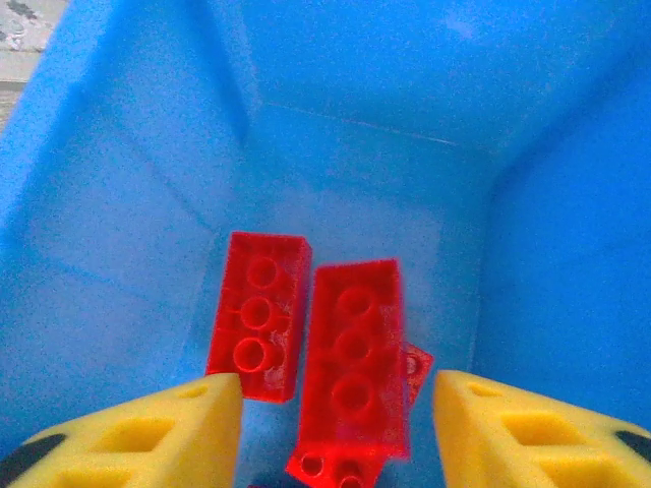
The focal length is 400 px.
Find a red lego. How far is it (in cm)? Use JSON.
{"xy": [262, 299], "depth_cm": 15.8}
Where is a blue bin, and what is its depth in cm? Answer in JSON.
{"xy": [464, 139], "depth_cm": 19.1}
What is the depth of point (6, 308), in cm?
8.2
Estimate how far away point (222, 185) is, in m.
0.181
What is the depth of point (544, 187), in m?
0.142
